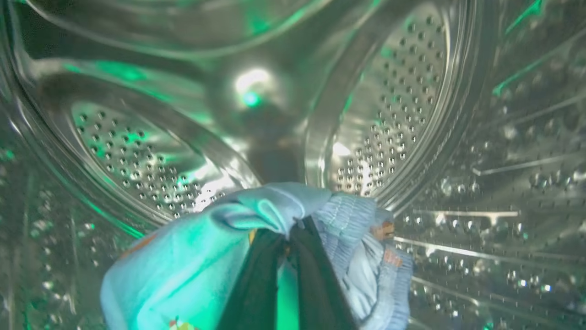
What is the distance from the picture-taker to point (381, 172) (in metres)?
0.31

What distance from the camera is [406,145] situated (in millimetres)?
296

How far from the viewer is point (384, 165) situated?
12.07 inches

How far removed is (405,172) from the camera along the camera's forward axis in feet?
1.02

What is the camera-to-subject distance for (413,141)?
29.3 centimetres

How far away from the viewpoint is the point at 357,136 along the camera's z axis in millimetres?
289

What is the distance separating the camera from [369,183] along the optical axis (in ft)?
1.04

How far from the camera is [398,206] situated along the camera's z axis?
320mm
